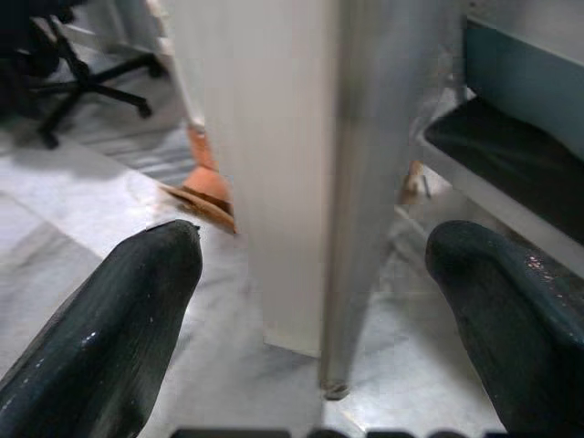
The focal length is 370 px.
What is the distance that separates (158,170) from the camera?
1147 mm

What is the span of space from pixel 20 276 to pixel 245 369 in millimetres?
647

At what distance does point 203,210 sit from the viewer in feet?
3.28

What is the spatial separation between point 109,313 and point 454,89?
0.72 metres

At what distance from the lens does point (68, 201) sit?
3.604 ft

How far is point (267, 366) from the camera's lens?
78.5cm

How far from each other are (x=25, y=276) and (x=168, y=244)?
1098 millimetres

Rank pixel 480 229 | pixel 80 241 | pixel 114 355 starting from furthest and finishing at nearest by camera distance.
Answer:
pixel 80 241
pixel 480 229
pixel 114 355

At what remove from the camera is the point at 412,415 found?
69.9cm

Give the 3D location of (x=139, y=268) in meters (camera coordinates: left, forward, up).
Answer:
(0.030, 0.071, -0.009)

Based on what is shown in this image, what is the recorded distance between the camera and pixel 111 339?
0.06 meters

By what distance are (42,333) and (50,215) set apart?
1.21 metres

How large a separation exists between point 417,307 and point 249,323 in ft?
1.25

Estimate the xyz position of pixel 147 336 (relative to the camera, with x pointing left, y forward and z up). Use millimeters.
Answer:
(28, 70, -22)

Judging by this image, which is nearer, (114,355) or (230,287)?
(114,355)

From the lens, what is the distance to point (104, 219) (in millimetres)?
1043

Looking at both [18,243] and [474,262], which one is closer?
[474,262]

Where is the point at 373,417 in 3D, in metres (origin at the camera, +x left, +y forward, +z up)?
(-0.154, 0.704, -0.378)

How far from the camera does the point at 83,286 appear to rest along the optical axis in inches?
2.69

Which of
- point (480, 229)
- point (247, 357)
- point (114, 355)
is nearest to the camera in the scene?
point (114, 355)

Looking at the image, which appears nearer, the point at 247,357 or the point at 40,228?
the point at 247,357

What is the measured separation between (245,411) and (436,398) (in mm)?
377

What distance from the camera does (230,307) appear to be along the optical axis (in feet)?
2.85
